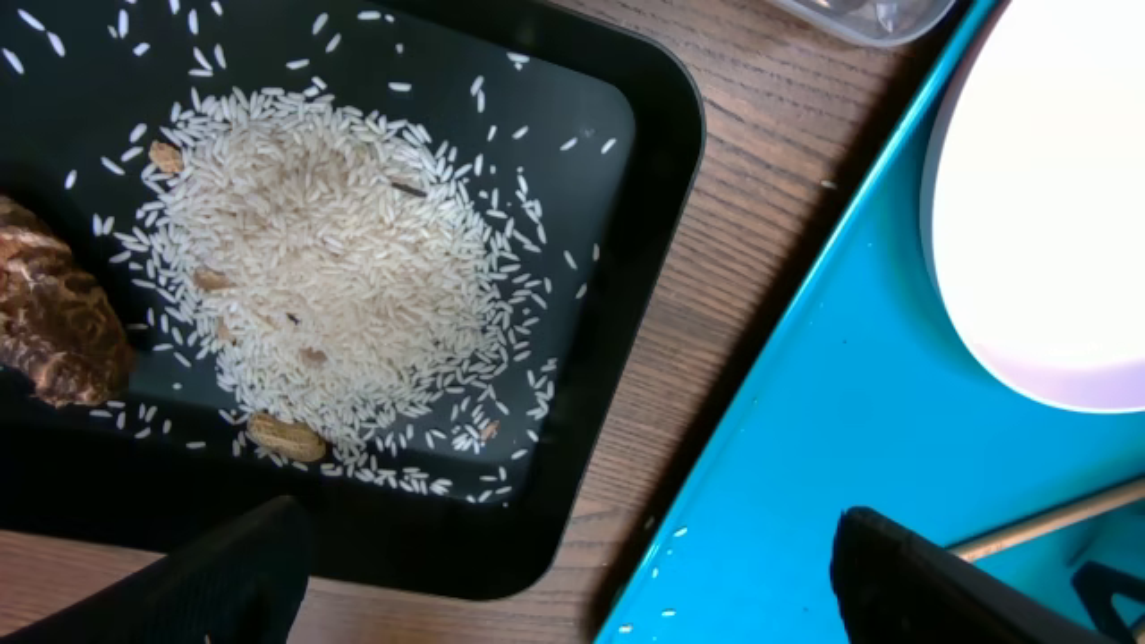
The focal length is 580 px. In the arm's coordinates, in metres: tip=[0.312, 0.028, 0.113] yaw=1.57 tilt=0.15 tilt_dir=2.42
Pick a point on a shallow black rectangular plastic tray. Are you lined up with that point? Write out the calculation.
Shallow black rectangular plastic tray: pixel (97, 485)
Spot straight below the gripper: (539, 308)
Offset right in the picture ≈ -0.153 m
Offset up in the picture ≈ -0.056 m
Picture right, in the arm's axes = (cos(yaw), sin(yaw)) = (cos(1.57), sin(1.57)) = (0.001, 1.000)
Picture up, in the arm's axes = (-sin(yaw), cos(yaw)) = (-1.000, 0.001)
Move = offset right * picture right + offset up * picture up = -0.153 * (0.001, 1.000) + (-0.056) * (-1.000, 0.001) = (0.056, -0.153) m
Target = tip + move = (0.312, 0.028) + (0.056, -0.153) = (0.368, -0.125) m
Length of the move = sqrt(0.056^2 + (-0.153)^2) = 0.163 m
Lined up (within 0.02 m)? 0.163 >= 0.02, so no
